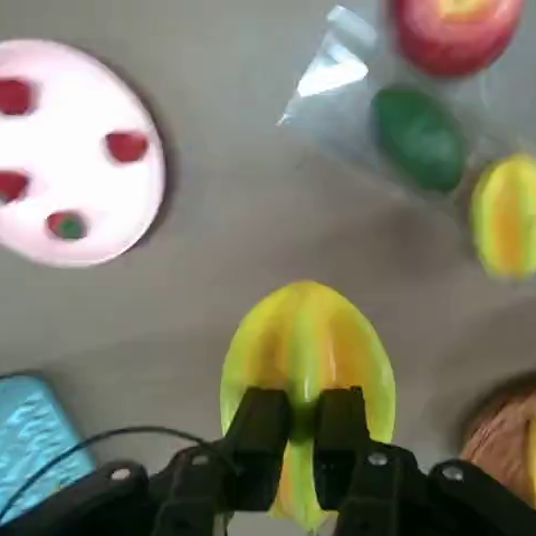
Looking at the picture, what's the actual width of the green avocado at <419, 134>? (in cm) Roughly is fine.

roughly 6 centimeters

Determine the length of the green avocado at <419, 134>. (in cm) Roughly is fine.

Best guess, 9 centimeters.

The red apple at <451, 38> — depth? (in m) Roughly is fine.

0.23 meters from the camera.

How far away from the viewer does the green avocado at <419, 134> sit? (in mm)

326 millimeters, roughly.

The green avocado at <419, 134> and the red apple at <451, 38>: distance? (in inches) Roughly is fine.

Around 4 inches.

